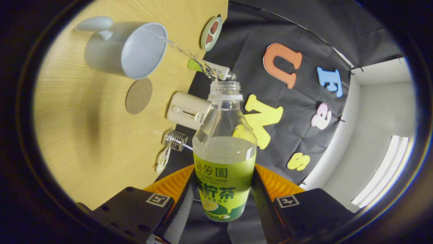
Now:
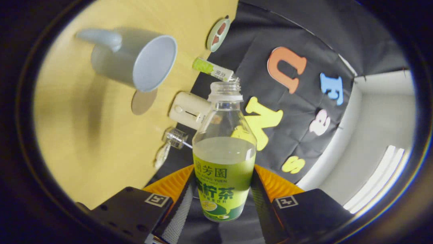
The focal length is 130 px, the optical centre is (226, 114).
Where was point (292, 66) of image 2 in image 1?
[288, 61]
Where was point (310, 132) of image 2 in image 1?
[312, 127]
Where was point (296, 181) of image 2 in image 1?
[303, 178]
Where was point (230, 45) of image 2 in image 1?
[224, 44]
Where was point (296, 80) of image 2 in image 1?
[293, 75]
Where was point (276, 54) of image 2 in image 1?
[272, 51]
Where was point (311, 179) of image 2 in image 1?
[318, 175]
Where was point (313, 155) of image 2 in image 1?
[318, 150]
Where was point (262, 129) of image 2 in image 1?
[263, 127]
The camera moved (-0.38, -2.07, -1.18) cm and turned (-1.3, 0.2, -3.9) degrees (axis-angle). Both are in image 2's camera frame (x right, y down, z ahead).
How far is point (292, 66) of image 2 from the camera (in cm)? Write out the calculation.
Match in image 1: (288, 61)
Lens distortion: too large to triangulate
Estimated depth ~ 73.3 cm
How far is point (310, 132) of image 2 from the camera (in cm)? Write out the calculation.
Match in image 1: (312, 127)
Lens distortion: too large to triangulate
Estimated depth ~ 88.1 cm
